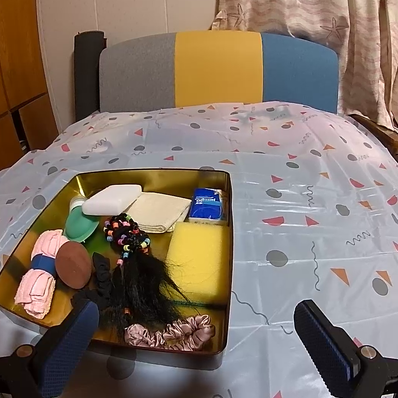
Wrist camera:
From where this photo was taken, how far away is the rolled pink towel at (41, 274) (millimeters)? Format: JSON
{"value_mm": 224}
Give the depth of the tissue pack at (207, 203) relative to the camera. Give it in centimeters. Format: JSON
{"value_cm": 33.6}
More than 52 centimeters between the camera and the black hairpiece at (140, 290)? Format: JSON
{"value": false}
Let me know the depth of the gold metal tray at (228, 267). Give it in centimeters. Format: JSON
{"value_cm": 23.0}
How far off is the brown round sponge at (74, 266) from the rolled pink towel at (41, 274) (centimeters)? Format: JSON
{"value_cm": 4.8}
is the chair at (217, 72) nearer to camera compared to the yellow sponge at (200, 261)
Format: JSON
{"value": false}
